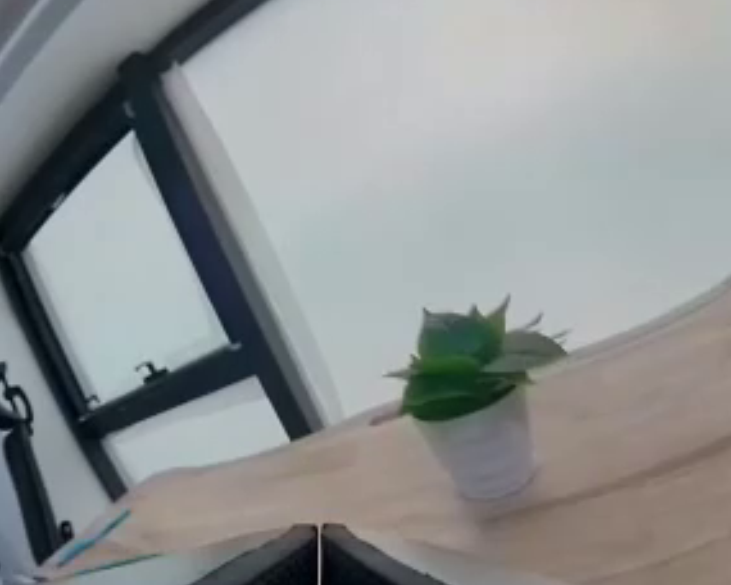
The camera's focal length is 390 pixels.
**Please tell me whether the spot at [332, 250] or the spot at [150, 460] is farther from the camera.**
The spot at [150, 460].

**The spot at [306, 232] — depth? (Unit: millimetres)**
969 millimeters.

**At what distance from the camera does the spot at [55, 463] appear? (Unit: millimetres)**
1003 millimeters.

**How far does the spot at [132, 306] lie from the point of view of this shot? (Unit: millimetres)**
1079 millimeters.

